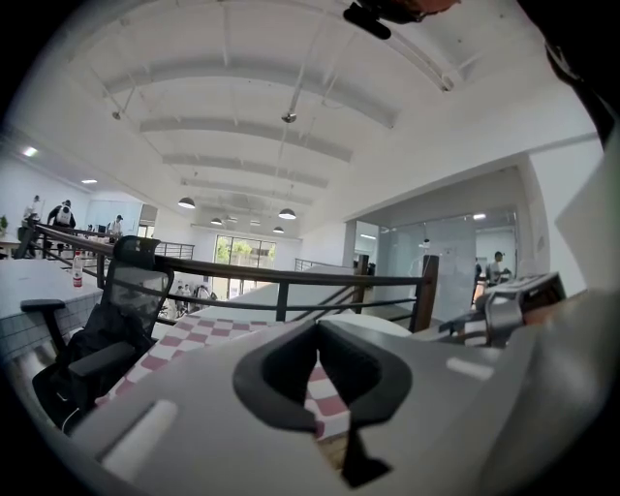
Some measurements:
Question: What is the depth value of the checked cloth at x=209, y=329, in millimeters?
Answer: 532 millimeters or so.

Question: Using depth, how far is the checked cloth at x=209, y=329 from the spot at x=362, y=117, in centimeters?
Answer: Straight line: 328.3 centimeters.

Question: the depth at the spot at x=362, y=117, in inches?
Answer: 76.9 inches from the camera.

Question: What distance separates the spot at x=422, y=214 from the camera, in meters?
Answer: Somewhere near 3.064 meters.

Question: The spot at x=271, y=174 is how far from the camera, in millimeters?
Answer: That's 3944 millimeters.

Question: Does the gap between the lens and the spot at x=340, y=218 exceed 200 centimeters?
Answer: yep

